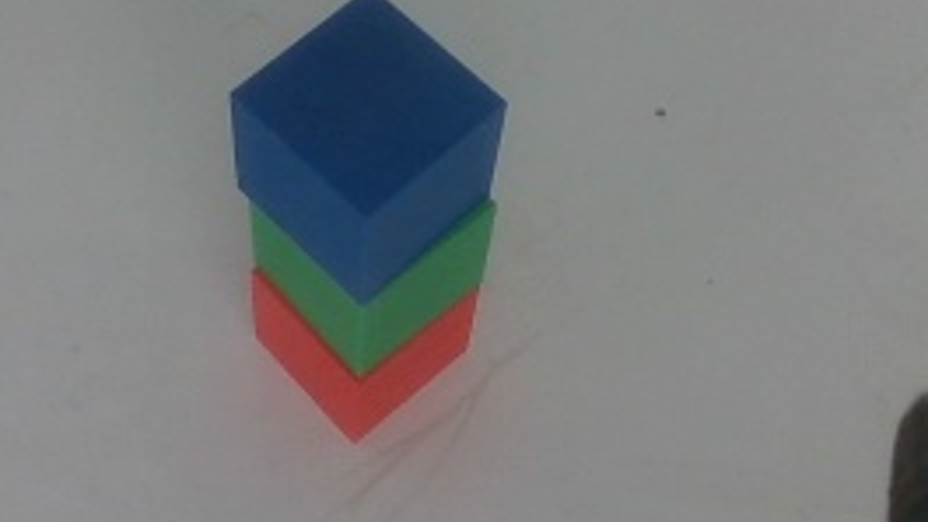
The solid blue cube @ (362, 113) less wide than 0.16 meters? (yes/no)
yes

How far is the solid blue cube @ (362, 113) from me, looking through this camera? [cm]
39.6 centimeters

